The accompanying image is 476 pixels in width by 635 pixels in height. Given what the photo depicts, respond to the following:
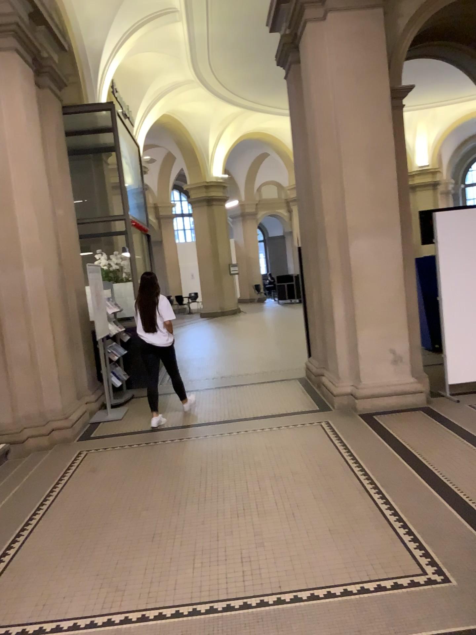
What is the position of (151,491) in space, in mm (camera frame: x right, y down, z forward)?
(-644, 1288, 3896)

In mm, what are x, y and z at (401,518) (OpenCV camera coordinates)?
(953, 1187, 3107)

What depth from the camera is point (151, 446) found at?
4.88 metres

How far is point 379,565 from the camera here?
2676 millimetres

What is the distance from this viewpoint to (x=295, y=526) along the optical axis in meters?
3.16

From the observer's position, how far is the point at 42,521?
3594 mm

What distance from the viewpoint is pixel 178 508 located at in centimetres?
356

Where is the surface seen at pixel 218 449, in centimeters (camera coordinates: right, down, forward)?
(-18, 116, 462)

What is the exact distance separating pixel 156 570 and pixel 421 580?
135 centimetres

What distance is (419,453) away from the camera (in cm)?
404

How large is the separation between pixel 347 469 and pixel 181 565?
1.55 m

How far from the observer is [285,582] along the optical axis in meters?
2.62

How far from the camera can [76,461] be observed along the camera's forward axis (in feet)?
15.4

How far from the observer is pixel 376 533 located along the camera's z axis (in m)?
2.98

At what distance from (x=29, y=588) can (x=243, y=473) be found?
5.55ft
